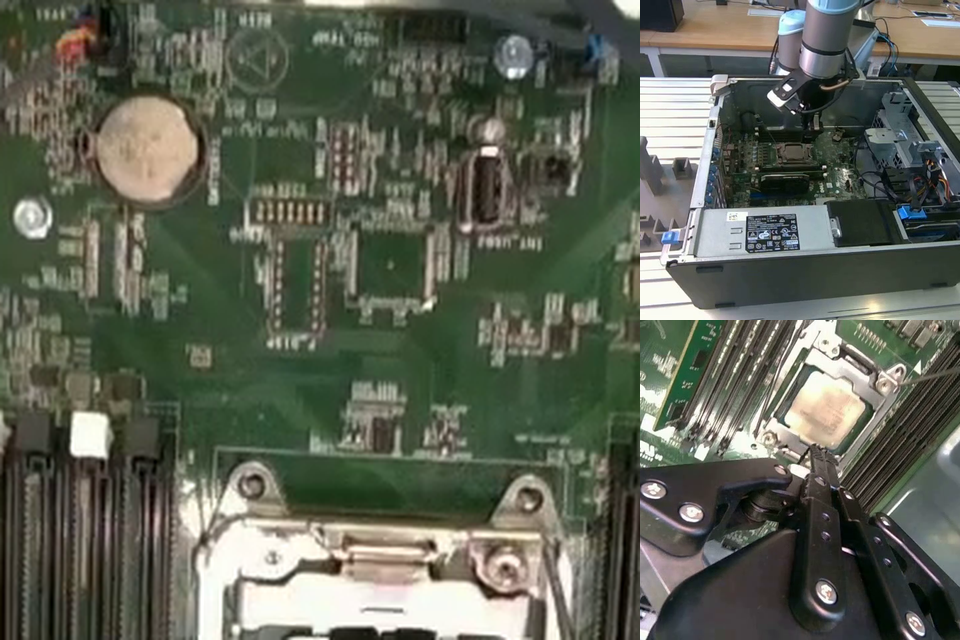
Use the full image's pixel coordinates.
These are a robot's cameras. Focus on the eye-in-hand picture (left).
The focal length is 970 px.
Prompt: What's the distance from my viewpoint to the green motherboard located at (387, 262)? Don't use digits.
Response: eight inches

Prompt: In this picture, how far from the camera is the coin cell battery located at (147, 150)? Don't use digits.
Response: seven inches

